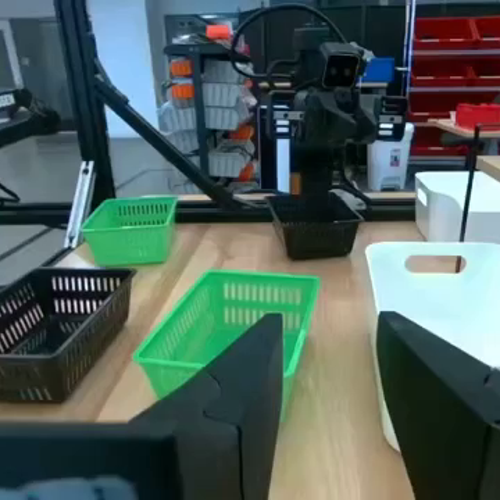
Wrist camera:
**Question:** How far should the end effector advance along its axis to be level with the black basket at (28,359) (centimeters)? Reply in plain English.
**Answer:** Depth-wise, along the approach, the black basket at (28,359) lies in front of the fingers by 17 cm.

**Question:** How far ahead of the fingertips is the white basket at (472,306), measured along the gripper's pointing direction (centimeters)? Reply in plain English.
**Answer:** The white basket at (472,306) lies ahead of the gripper tips, along the gripper axis, by 28 cm.

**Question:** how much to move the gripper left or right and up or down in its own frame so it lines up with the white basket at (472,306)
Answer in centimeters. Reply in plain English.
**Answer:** The in-plane displacement from the gripper axis to the white basket at (472,306) amounts to 17 cm right and 14 cm down.

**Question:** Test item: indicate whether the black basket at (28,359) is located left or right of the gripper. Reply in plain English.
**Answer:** To grasp the black basket at (28,359), the jaws have to slide left.

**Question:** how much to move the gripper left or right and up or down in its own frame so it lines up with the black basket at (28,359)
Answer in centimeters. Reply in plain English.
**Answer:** The alignment correction needed for the black basket at (28,359) in the gripper frame is 19 cm left and 13 cm down.

